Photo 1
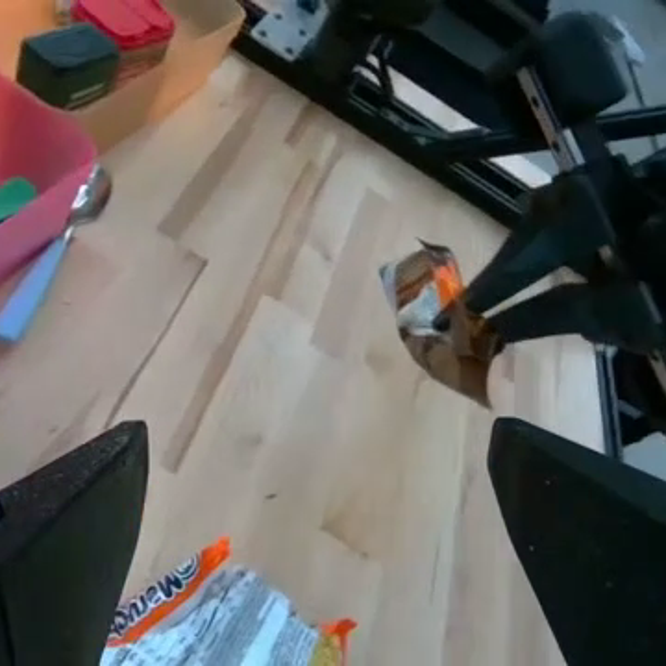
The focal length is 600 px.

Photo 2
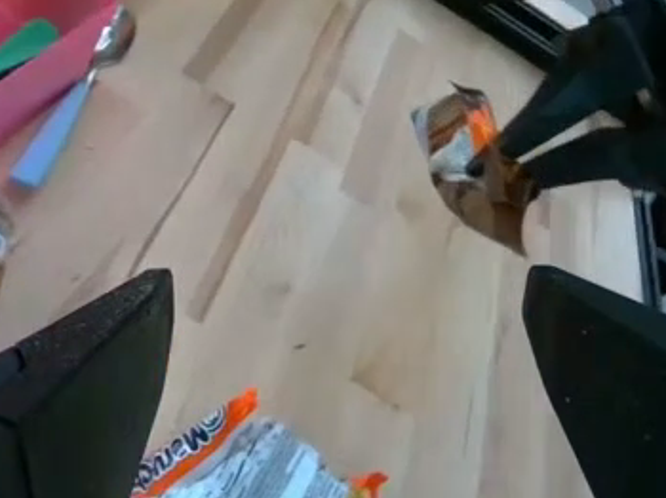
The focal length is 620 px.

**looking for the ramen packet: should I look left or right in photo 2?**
right

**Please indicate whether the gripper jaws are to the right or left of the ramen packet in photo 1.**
left

